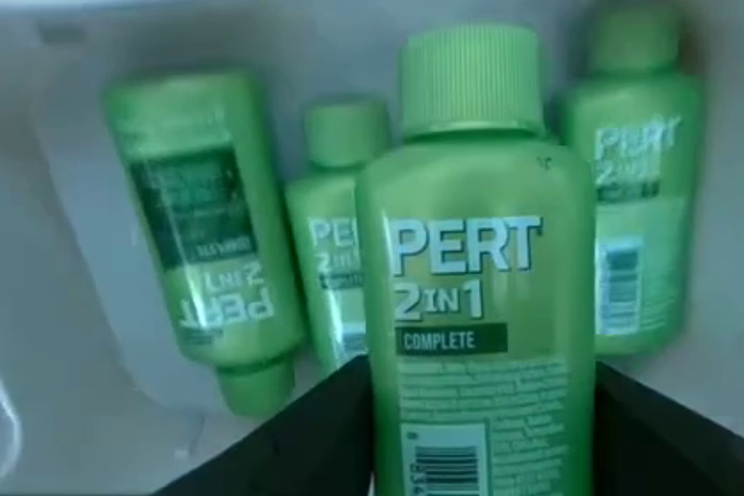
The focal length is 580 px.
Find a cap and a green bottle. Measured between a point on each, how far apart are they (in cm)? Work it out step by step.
Cap: at (467, 64), depth ≈ 8.2 cm
Green bottle: at (476, 200), depth ≈ 7.8 cm
Offset across the image ≈ 2.0 cm
Depth offset = 8.2 − 7.8 = 0.4 cm
Distance = √(offset across the image² + depth offset²) = √(2.0² + 0.4²) = 2.0 cm
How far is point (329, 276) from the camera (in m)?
0.154
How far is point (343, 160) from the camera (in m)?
0.150
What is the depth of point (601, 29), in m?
0.139
